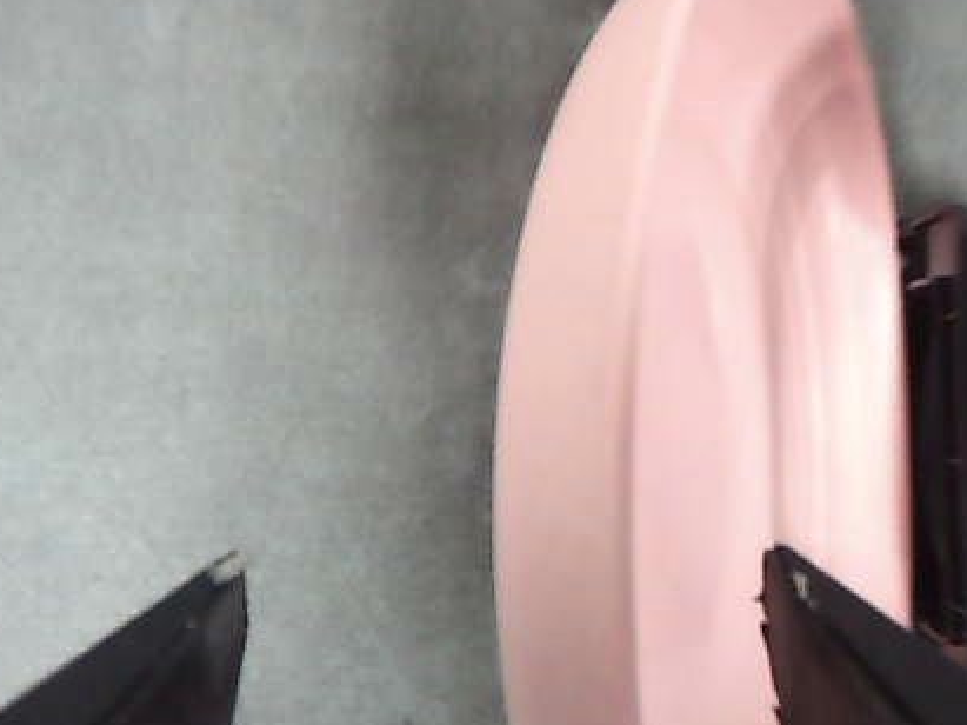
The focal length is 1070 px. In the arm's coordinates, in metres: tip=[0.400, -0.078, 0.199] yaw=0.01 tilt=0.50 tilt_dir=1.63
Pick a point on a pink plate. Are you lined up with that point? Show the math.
Pink plate: at (704, 403)
Where the gripper would land: (520, 577)
Error right in the image ≈ 0.039 m
Error up in the image ≈ 0.029 m
Image right, in the arm's axes = (cos(yaw), sin(yaw)) = (cos(0.01), sin(0.01)) = (1.000, 0.010)
Image up, in the arm's axes = (-sin(yaw), cos(yaw)) = (-0.010, 1.000)
Move = error right × image right + error up × image up = 0.039 × (1.000, 0.010) + 0.029 × (-0.010, 1.000) = (0.039, 0.029) m
Goal = tip + move = (0.400, -0.078) + (0.039, 0.029) = (0.439, -0.049) m
Distance to move = √(0.039² + 0.029²) = 0.049 m
Lined up (within 0.02 m)? 0.049 ≥ 0.02, so no
